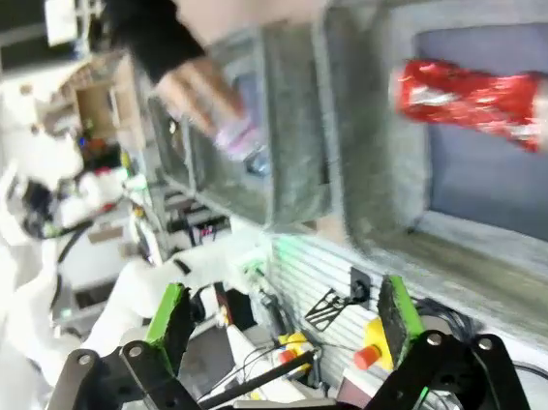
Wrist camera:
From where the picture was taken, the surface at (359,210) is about 0.312 m away.
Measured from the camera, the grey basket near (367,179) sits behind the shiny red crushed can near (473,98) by 0.110 m.
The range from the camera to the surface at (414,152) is 0.303 m.
